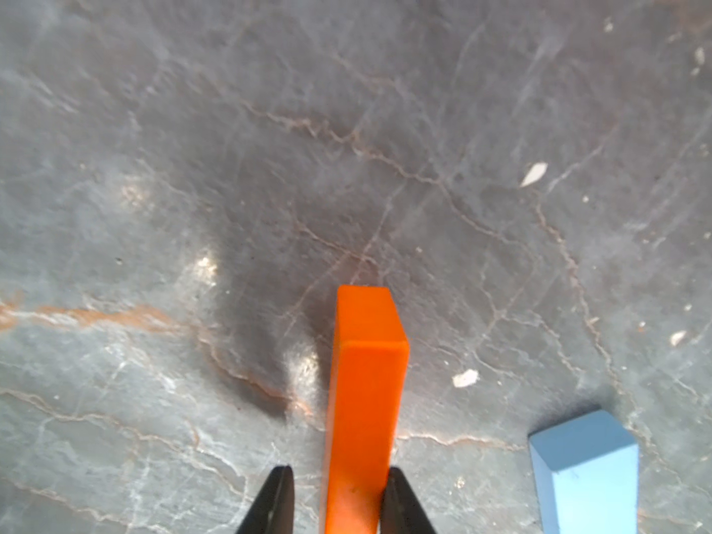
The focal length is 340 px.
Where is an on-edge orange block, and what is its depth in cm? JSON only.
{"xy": [368, 368], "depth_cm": 6.8}
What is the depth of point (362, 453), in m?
0.078
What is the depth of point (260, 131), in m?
0.076
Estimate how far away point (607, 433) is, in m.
0.112
